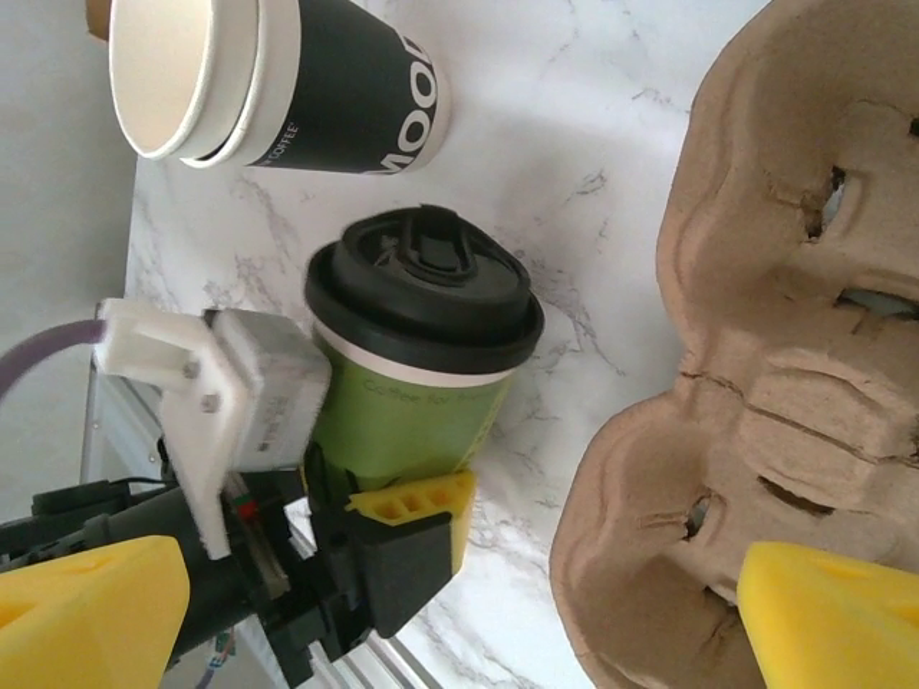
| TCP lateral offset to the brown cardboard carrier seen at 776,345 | right 3.2 in |
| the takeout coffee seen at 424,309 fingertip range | 3.6 in |
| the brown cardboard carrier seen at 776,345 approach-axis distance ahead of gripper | 2.5 in |
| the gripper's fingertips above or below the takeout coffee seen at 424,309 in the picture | below |
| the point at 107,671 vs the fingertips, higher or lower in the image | lower |
